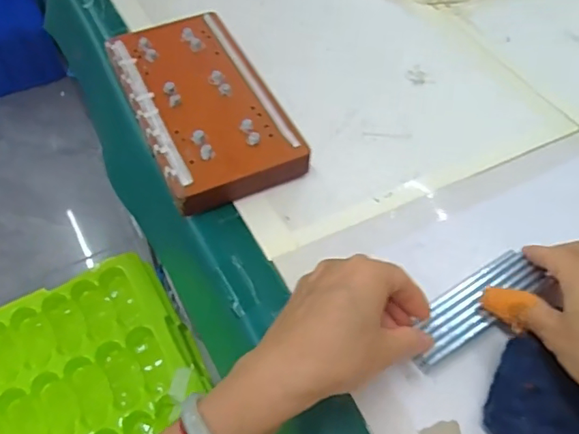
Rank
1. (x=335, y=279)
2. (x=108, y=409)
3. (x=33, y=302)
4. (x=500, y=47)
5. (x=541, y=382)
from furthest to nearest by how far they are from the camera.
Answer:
(x=500, y=47), (x=33, y=302), (x=108, y=409), (x=541, y=382), (x=335, y=279)

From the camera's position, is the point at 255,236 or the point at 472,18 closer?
the point at 255,236

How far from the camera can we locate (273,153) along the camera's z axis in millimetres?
442

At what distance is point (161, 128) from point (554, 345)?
0.328 metres

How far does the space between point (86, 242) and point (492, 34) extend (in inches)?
51.06

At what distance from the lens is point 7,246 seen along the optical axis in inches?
56.18

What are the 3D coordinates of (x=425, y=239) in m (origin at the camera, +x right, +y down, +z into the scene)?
(0.105, 0.017, 0.427)

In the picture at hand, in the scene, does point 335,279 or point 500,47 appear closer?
point 335,279

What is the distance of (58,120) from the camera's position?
5.572ft

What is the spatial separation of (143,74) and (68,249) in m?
1.137

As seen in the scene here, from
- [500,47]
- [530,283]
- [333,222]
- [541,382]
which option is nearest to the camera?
[541,382]

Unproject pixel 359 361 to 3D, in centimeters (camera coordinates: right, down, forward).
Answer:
(3.6, 7.4, 28.2)

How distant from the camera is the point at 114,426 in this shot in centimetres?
47.1

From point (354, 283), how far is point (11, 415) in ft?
1.226

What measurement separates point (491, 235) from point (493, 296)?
2.98 inches

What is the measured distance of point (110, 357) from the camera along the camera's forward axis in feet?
1.728

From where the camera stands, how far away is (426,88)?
53.8 centimetres

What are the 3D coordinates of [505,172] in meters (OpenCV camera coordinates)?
(0.184, -0.038, 0.476)

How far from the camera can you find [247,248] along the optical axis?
41.7cm

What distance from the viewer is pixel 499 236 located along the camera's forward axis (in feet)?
1.410

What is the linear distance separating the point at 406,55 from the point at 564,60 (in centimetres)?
16.3

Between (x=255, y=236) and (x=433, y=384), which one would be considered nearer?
(x=433, y=384)

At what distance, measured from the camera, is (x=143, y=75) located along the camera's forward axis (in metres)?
0.493
